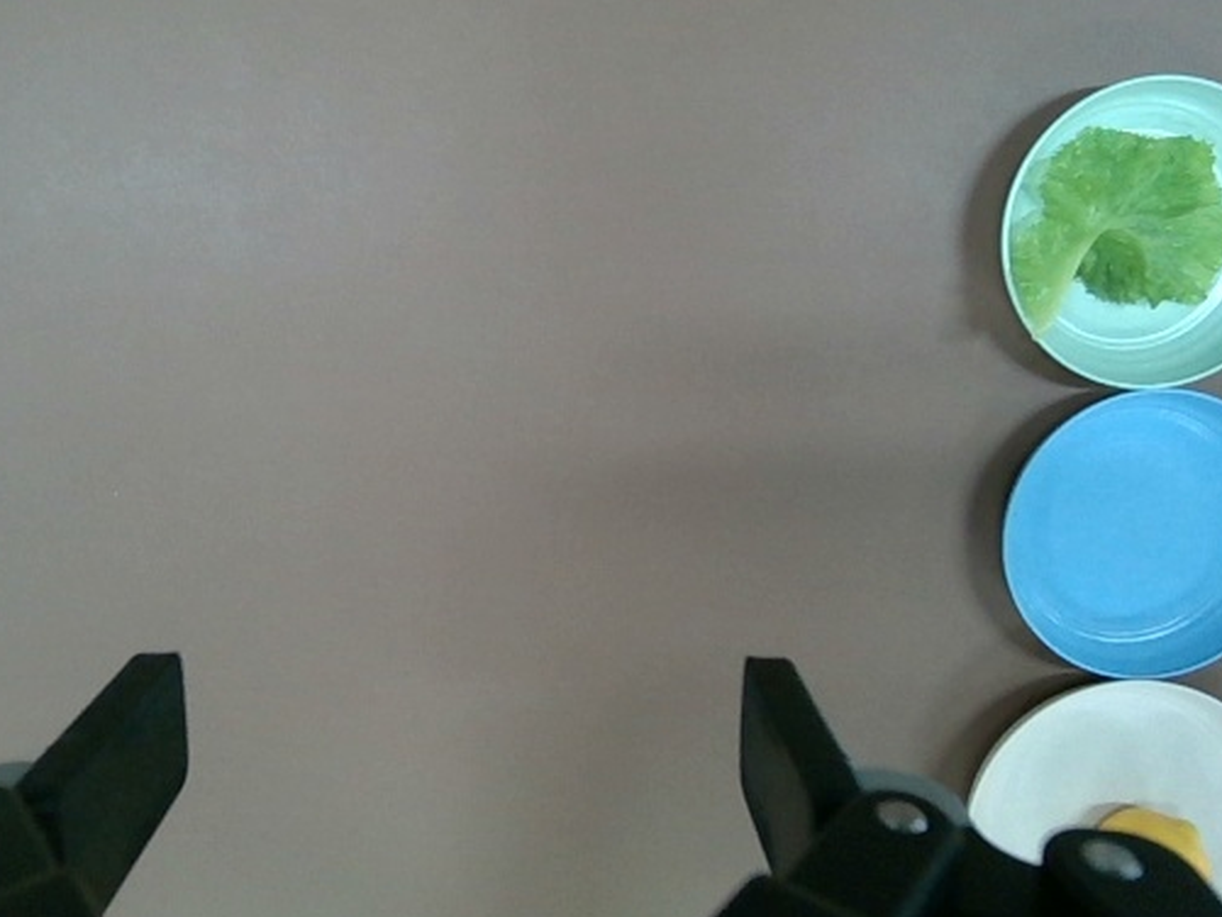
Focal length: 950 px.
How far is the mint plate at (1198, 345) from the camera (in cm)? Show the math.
Actual size: about 19.6 cm
Opposite edges: (1147, 79), (1147, 386)
Size in the image = 386 - 79 = 307 px
Depth = focal length * actual size / size in the image = 950 * 19.6 / 307 = 60.7 cm
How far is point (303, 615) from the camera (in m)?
0.64
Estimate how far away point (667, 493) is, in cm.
63.5
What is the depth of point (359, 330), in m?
0.62
